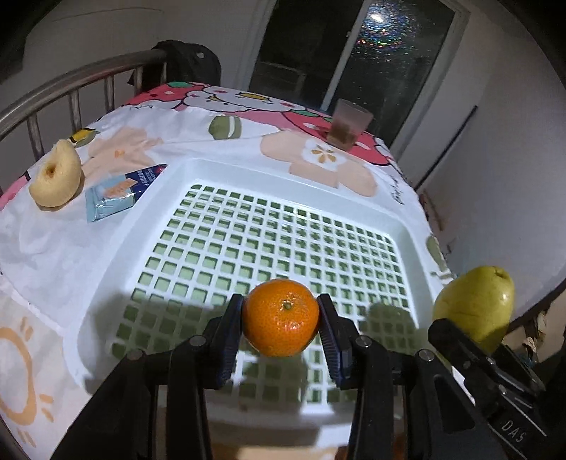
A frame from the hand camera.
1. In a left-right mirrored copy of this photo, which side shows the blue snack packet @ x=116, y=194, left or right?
right
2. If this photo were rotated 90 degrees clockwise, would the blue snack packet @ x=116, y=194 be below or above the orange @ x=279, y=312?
above
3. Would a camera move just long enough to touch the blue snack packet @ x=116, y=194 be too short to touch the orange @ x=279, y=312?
no
